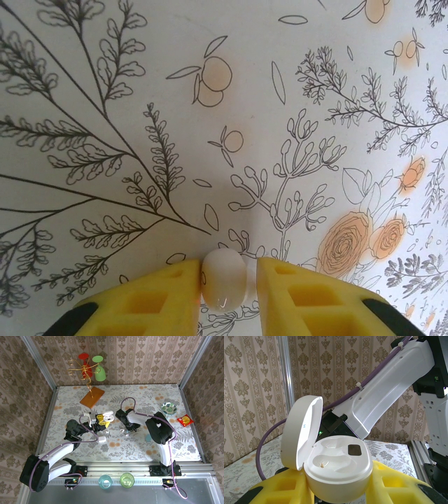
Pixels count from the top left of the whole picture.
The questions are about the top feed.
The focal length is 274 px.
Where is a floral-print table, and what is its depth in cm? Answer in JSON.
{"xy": [141, 105], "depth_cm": 6.8}
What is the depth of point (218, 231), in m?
0.093
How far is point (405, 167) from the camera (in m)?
0.140
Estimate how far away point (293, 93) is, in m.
0.089
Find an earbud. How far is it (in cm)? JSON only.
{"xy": [224, 280], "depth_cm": 8.8}
